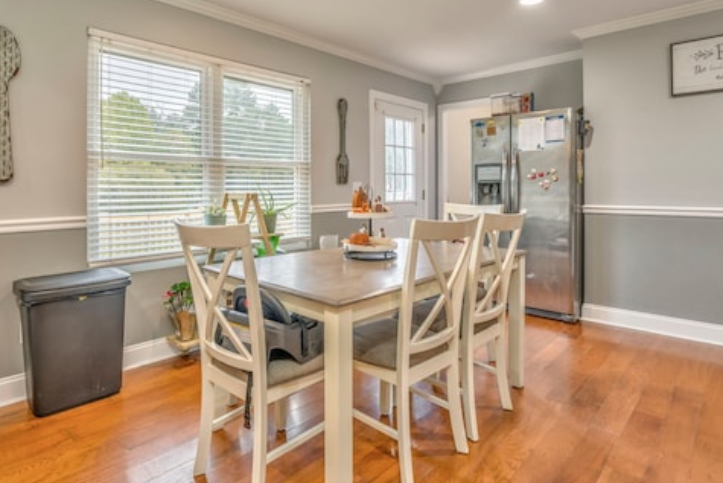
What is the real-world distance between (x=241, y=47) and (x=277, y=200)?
1.25 m

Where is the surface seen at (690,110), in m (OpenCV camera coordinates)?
(2.51, -1.02, 3.42)

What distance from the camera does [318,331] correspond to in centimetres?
173

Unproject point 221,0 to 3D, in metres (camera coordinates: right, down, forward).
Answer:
(-1.00, -1.71, 2.93)

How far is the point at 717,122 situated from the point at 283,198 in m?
3.38

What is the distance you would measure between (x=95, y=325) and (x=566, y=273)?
3603mm

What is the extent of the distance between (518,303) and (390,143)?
2660mm

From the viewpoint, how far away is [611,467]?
1.96 meters

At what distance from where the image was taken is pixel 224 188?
328 centimetres

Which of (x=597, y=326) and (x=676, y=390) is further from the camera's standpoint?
(x=597, y=326)

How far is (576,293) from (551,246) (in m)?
0.46

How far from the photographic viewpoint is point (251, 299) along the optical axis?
1.49 m

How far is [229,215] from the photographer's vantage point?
10.9 feet

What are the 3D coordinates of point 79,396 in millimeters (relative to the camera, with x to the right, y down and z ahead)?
(-1530, 833, 2351)

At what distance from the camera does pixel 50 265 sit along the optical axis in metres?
2.46

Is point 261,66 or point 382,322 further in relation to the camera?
point 261,66

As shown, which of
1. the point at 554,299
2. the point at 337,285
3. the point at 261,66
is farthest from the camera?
the point at 554,299

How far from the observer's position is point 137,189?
9.17 ft

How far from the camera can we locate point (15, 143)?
2.27 metres

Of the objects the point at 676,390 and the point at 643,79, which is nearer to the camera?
the point at 676,390

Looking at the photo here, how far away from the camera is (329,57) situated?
3976 mm

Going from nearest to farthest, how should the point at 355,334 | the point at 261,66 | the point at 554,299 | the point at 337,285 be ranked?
the point at 337,285, the point at 355,334, the point at 261,66, the point at 554,299

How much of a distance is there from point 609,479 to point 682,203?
256cm
